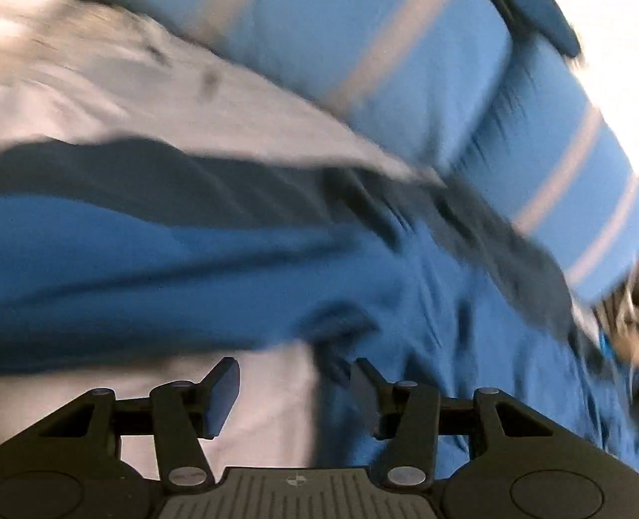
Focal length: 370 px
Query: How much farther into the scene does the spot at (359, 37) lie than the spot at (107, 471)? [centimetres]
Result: 31.3
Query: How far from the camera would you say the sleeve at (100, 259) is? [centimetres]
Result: 14.8
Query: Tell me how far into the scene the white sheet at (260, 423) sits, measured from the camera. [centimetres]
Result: 15.2
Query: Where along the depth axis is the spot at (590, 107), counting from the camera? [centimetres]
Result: 44.2
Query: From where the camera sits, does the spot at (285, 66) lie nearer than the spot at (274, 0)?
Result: nope
